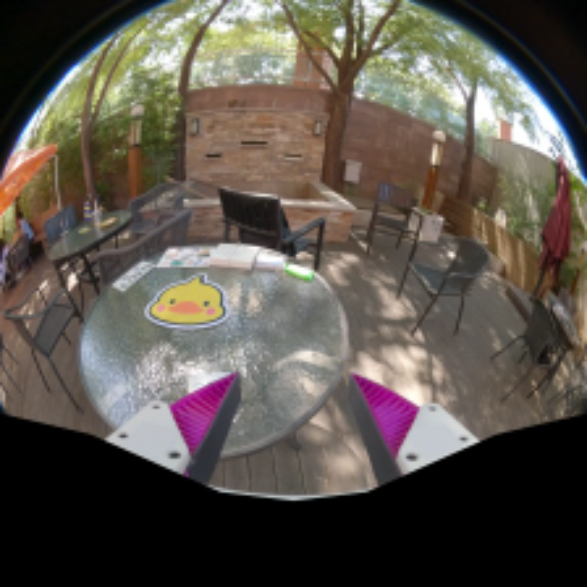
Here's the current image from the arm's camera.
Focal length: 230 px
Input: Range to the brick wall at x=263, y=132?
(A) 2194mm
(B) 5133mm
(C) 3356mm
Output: (C) 3356mm
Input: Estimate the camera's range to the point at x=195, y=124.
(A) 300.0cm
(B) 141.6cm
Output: (A) 300.0cm
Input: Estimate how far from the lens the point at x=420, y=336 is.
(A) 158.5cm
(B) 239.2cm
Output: (A) 158.5cm
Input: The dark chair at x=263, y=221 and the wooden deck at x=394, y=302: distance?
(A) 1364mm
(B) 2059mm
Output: (A) 1364mm
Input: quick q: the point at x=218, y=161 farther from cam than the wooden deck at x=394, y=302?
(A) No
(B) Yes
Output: (B) Yes
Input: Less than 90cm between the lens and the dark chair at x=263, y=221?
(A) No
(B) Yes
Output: (A) No
